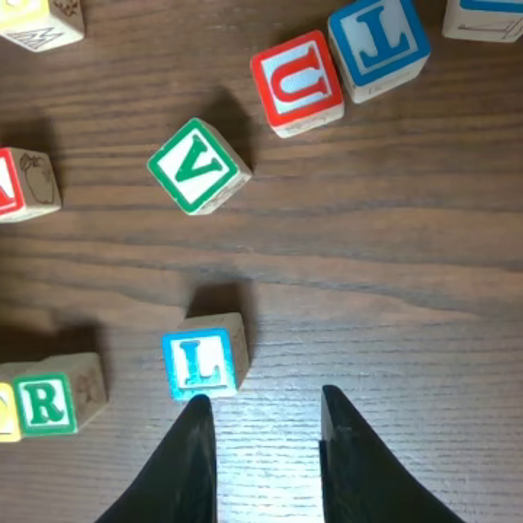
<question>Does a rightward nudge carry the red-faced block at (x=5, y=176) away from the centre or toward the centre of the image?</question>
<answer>Toward the centre.</answer>
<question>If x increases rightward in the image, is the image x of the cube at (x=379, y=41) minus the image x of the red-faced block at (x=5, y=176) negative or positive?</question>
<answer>Positive.</answer>
